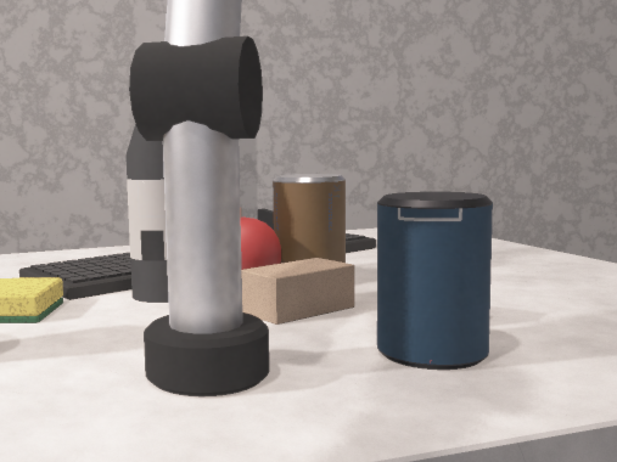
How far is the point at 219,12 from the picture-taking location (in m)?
0.416

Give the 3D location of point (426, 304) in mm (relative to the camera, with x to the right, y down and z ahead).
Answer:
(74, 47, 463)

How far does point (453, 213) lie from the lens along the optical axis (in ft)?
1.491

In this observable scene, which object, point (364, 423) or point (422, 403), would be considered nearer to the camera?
point (364, 423)

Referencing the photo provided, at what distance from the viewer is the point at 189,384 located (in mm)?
413

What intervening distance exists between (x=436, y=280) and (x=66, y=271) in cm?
41.6

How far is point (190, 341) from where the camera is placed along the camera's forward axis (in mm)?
413

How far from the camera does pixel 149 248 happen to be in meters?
0.643

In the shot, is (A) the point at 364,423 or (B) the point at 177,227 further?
(B) the point at 177,227

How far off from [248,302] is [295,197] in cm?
14.3

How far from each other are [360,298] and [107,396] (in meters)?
0.307

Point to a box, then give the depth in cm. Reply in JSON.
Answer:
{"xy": [298, 289], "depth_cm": 58.8}

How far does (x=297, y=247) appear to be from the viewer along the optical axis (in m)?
0.709

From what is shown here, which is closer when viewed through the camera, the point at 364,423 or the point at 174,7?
the point at 364,423

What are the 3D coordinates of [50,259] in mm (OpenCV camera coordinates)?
(-331, 37, 881)

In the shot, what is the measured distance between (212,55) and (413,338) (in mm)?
220

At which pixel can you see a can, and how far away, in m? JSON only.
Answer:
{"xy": [433, 279], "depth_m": 0.460}

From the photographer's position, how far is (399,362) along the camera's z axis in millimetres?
481

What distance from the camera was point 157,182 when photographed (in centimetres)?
63.5
